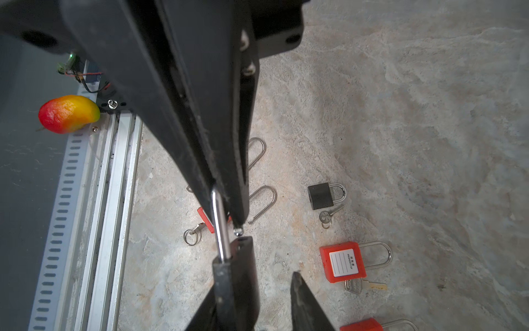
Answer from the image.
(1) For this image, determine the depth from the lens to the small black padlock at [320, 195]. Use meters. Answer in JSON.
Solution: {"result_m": 0.259}
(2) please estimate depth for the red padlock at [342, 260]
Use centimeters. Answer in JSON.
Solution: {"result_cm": 23.4}
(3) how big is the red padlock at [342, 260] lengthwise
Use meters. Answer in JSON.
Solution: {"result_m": 0.093}
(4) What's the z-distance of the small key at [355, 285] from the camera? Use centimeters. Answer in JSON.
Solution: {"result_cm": 24.4}
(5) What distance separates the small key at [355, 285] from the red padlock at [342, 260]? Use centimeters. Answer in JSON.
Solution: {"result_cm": 4.2}
